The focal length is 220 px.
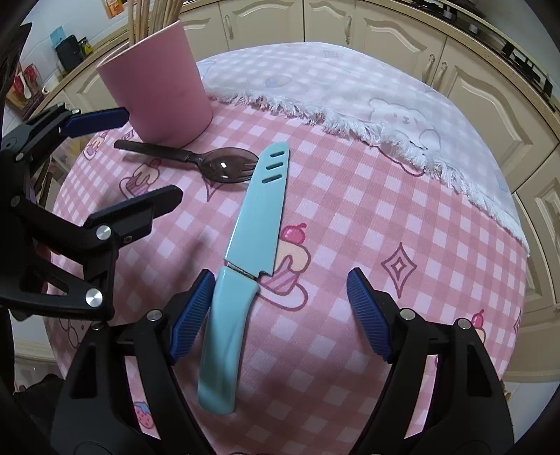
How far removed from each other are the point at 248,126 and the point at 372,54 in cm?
77.1

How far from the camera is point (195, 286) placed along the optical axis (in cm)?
9.5

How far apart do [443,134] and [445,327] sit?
189mm

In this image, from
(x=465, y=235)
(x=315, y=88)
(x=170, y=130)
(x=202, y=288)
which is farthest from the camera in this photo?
(x=315, y=88)

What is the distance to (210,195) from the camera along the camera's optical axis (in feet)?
0.499

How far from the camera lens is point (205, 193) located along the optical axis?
15.3 centimetres

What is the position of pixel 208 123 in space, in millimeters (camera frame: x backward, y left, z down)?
(-187, 71, -89)

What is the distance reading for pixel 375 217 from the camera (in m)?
0.135

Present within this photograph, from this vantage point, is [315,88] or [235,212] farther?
[315,88]

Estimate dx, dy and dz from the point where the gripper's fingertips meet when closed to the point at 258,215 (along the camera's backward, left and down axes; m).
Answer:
(-0.004, 0.016, -0.037)

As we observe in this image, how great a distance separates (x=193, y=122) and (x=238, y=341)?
17.7 centimetres

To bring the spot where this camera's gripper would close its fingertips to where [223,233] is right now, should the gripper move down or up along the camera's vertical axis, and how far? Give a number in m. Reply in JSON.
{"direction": "up", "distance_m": 0.025}

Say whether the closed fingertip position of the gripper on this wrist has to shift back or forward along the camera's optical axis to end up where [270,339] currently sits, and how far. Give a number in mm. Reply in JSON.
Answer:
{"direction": "back", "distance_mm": 22}

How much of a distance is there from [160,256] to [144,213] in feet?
0.197

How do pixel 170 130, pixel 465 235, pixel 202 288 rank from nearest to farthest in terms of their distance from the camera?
pixel 202 288
pixel 465 235
pixel 170 130

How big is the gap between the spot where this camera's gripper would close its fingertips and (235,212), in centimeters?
5.3

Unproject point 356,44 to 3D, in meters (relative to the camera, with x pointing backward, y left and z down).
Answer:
(-0.635, -0.300, -0.692)

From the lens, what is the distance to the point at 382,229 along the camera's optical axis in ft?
0.429

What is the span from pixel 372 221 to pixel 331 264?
0.040 meters

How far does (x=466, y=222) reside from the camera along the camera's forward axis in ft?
0.411

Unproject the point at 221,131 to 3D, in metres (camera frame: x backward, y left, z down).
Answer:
(-0.182, 0.055, -0.076)

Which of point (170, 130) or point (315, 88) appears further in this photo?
point (315, 88)

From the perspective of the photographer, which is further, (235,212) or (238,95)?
(238,95)

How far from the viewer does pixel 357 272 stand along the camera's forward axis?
10.5 centimetres

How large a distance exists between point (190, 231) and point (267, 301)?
2.80 inches

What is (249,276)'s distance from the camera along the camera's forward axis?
0.120 metres

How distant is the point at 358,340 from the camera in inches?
4.05
